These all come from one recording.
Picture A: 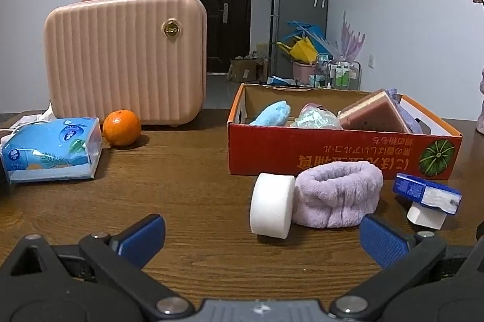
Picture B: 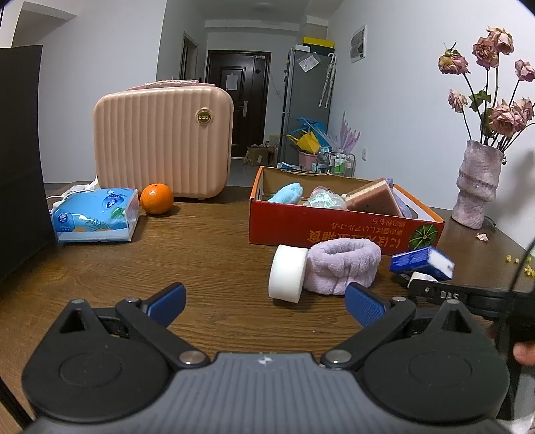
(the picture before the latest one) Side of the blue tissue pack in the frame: left.
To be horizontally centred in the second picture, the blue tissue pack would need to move right.
